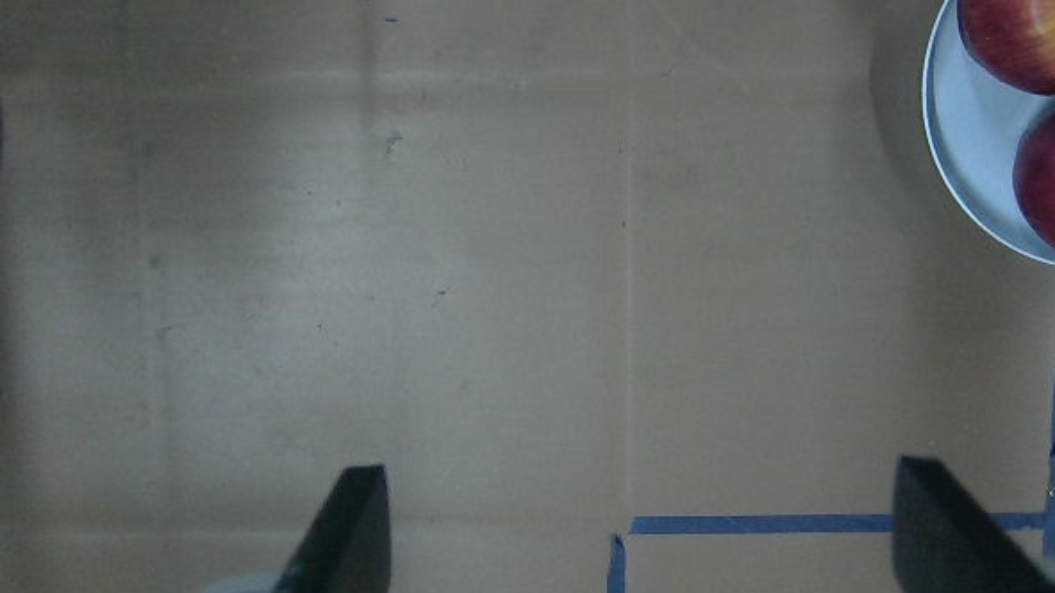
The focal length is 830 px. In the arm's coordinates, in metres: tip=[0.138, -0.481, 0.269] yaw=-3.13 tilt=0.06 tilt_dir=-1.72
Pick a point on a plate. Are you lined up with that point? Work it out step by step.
Plate: pixel (977, 118)
Going straight down, the gripper lands at: (597, 272)
Offset right in the image ≈ 0.191 m
Offset up in the image ≈ 0.076 m
Image right, in the arm's axes = (cos(yaw), sin(yaw)) = (cos(-3.13), sin(-3.13)) = (-1.000, -0.012)
Image up, in the arm's axes = (-sin(yaw), cos(yaw)) = (0.012, -1.000)
Move = offset right × image right + offset up × image up = 0.191 × (-1.000, -0.012) + 0.076 × (0.012, -1.000) = (-0.190, -0.078) m
Goal = tip + move = (0.138, -0.481) + (-0.190, -0.078) = (-0.052, -0.559) m
Distance to move = √((-0.190)² + (-0.078)²) = 0.205 m
Lined up (within 0.02 m)? 0.205 ≥ 0.02, so no
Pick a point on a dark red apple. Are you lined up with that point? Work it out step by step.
Dark red apple: pixel (1048, 4)
Going straight down, the gripper lands at: (597, 272)
Offset right in the image ≈ 0.191 m
Offset up in the image ≈ 0.122 m
Image right, in the arm's axes = (cos(yaw), sin(yaw)) = (cos(-3.13), sin(-3.13)) = (-1.000, -0.012)
Image up, in the arm's axes = (-sin(yaw), cos(yaw)) = (0.012, -1.000)
Move = offset right × image right + offset up × image up = 0.191 × (-1.000, -0.012) + 0.122 × (0.012, -1.000) = (-0.190, -0.124) m
Goal = tip + move = (0.138, -0.481) + (-0.190, -0.124) = (-0.052, -0.605) m
Distance to move = √((-0.190)² + (-0.124)²) = 0.227 m
Lined up (within 0.02 m)? 0.227 ≥ 0.02, so no
